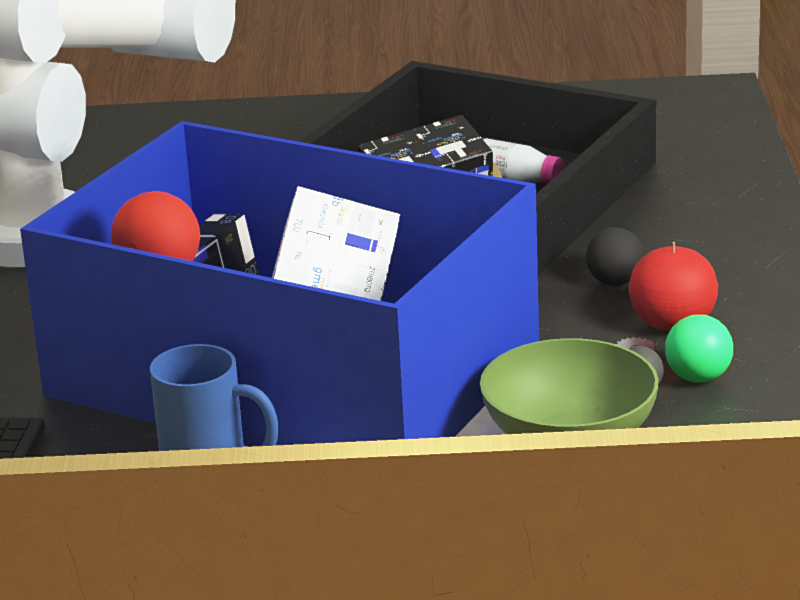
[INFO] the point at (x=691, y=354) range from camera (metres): 2.01
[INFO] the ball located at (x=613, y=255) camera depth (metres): 2.18
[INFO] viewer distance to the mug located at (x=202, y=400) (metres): 1.87
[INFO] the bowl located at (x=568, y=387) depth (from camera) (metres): 2.01
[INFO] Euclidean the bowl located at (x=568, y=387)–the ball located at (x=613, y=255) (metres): 0.22
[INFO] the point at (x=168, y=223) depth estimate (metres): 2.00
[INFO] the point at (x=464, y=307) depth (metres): 1.95
